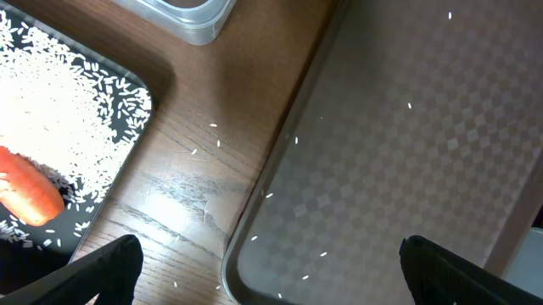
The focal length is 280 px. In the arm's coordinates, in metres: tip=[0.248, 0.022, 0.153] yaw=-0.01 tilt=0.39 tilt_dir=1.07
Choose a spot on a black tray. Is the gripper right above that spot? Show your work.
Black tray: pixel (139, 93)
Going straight down, the gripper lands at: (238, 170)
Gap right in the image ~ -0.081 m
Gap up in the image ~ 0.066 m
Image right, in the arm's axes = (cos(yaw), sin(yaw)) = (cos(-0.01), sin(-0.01)) = (1.000, -0.010)
Image up, in the arm's axes = (-sin(yaw), cos(yaw)) = (0.010, 1.000)
Move = gap right * image right + gap up * image up = -0.081 * (1.000, -0.010) + 0.066 * (0.010, 1.000) = (-0.080, 0.067) m
New position = tip + move = (0.248, 0.022) + (-0.080, 0.067) = (0.168, 0.089) m
Distance to move = sqrt((-0.080)**2 + 0.067**2) = 0.104 m
Lined up (within 0.02 m)? 0.104 >= 0.02, so no
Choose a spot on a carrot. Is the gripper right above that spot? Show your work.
Carrot: pixel (30, 195)
Going straight down, the gripper lands at: (238, 170)
Gap right in the image ~ -0.158 m
Gap up in the image ~ -0.013 m
Image right, in the arm's axes = (cos(yaw), sin(yaw)) = (cos(-0.01), sin(-0.01)) = (1.000, -0.010)
Image up, in the arm's axes = (-sin(yaw), cos(yaw)) = (0.010, 1.000)
Move = gap right * image right + gap up * image up = -0.158 * (1.000, -0.010) + (-0.013) * (0.010, 1.000) = (-0.158, -0.011) m
New position = tip + move = (0.248, 0.022) + (-0.158, -0.011) = (0.090, 0.011) m
Distance to move = sqrt((-0.158)**2 + (-0.011)**2) = 0.158 m
Lined up (within 0.02 m)? 0.158 >= 0.02, so no
